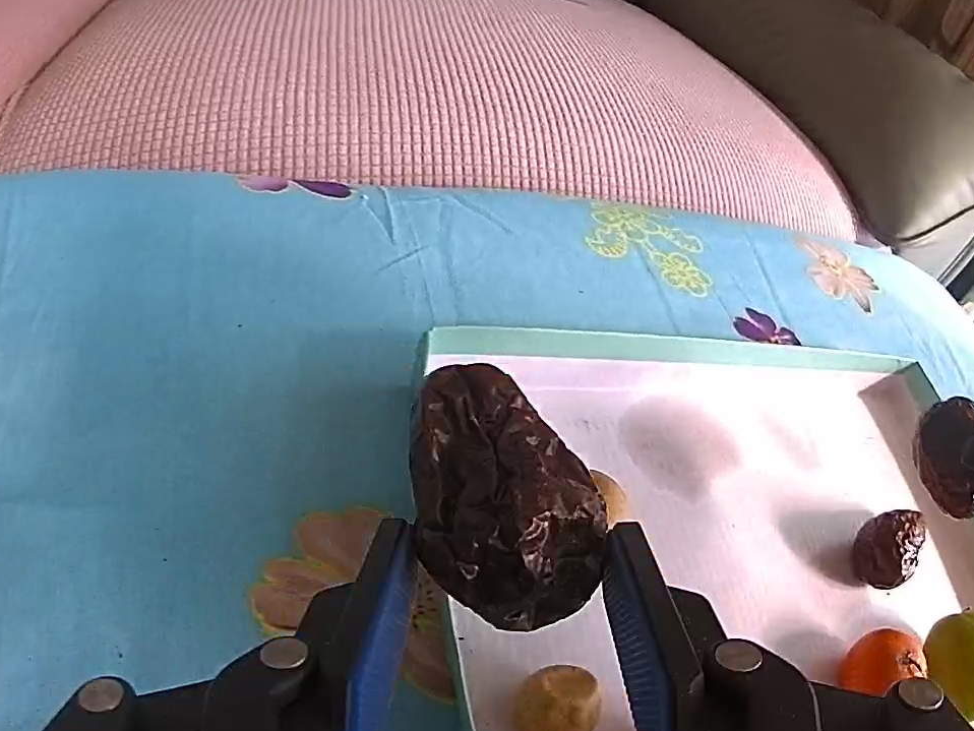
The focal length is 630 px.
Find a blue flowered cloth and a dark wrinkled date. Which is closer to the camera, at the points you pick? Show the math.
Blue flowered cloth: at (35, 388), depth ~ 17.9 cm
Dark wrinkled date: at (502, 493), depth ~ 11.2 cm
Compare the depths: 11.2 < 17.9
Answer: dark wrinkled date
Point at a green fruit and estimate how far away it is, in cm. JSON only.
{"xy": [965, 661], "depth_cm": 18.2}
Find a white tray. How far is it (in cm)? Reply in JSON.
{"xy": [695, 353], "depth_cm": 25.8}
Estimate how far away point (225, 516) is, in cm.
18.1
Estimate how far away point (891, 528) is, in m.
0.219
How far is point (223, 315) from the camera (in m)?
0.227
